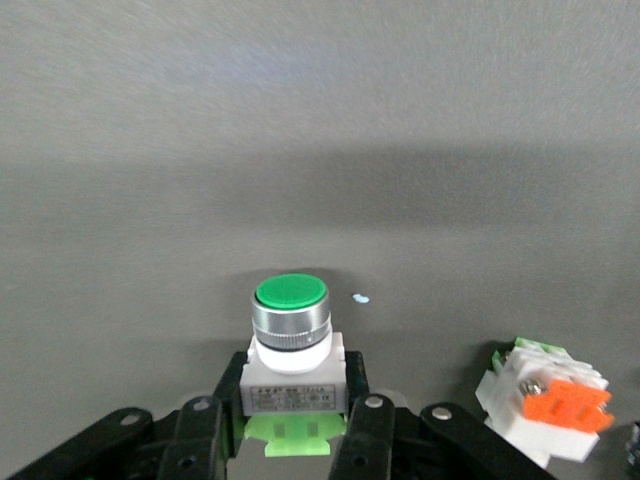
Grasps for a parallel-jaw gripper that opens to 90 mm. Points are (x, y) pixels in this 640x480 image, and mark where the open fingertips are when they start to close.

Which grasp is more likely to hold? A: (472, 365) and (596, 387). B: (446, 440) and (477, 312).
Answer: A

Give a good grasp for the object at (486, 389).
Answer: [[505, 444], [551, 318]]

